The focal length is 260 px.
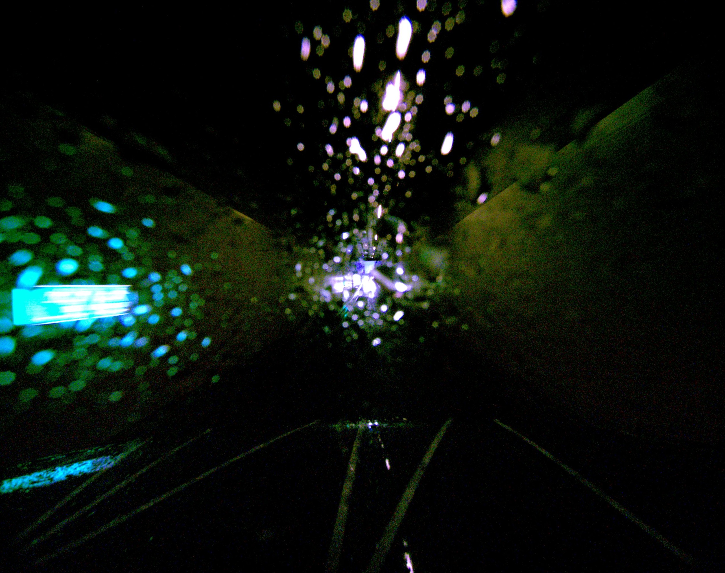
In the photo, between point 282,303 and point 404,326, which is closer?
point 282,303

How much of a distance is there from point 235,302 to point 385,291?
2776 centimetres

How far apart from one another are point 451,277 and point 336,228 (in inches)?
391

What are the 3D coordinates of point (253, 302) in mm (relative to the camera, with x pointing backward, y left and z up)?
(-5824, 2450, -349)

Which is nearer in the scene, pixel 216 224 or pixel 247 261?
pixel 216 224

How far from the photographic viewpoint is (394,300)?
20.7 metres

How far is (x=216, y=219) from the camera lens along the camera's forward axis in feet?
14.8

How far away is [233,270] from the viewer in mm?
4982

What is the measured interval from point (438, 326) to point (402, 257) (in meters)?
10.1

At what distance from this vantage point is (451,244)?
6967 millimetres

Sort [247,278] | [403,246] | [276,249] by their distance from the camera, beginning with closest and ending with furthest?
[247,278] → [276,249] → [403,246]

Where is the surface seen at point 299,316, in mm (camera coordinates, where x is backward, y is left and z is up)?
(-9497, 2329, -1111)

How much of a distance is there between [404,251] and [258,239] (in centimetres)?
1188

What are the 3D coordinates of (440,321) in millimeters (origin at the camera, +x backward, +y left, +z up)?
(-8015, -2445, -1094)

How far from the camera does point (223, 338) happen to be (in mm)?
4609

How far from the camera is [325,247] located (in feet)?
49.9

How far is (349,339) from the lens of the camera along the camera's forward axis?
8.00 meters

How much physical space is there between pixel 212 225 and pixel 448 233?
5.75 meters

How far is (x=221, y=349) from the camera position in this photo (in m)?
4.49

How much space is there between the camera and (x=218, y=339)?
4.47 metres

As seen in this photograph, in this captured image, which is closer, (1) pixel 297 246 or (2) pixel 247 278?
(2) pixel 247 278

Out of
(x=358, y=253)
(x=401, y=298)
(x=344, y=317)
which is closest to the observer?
(x=344, y=317)

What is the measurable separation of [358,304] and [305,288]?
29.3ft
